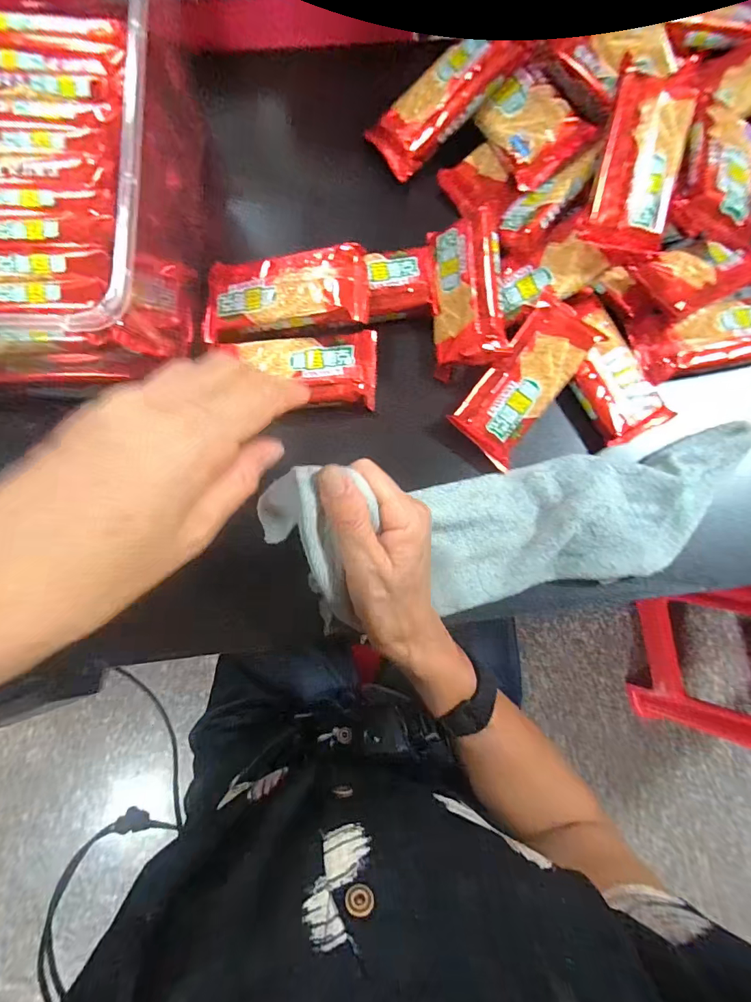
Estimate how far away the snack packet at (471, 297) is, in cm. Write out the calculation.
Endpoints: (461, 218), (475, 366)
Real span ~ 11.2 cm
Span in pixels = sqrt((475 - 461)**2 + (366 - 218)**2) = 149 px
Focal length ~ 420 px
Depth = focal length * real span / span in pixels = 420 * 11.2 / 149 = 31.6 cm
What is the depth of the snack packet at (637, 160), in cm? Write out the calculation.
Endpoints: (660, 76), (614, 259)
Real span ~ 12.8 cm
Span in pixels = sqrt((660 - 614)**2 + (259 - 76)**2) = 189 px
Depth = focal length * real span / span in pixels = 420 * 12.8 / 189 = 28.4 cm
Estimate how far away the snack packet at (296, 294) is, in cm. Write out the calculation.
Endpoints: (206, 305), (368, 282)
Real span ~ 12.0 cm
Span in pixels = sqrt((368 - 206)**2 + (305 - 282)**2) = 164 px
Depth = focal length * real span / span in pixels = 420 * 12.0 / 164 = 30.7 cm
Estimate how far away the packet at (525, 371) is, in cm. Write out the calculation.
Endpoints: (578, 313), (476, 447)
Real span ~ 12.3 cm
Span in pixels = sqrt((578 - 476)**2 + (447 - 313)**2) = 168 px
Depth = focal length * real span / span in pixels = 420 * 12.3 / 168 = 30.8 cm
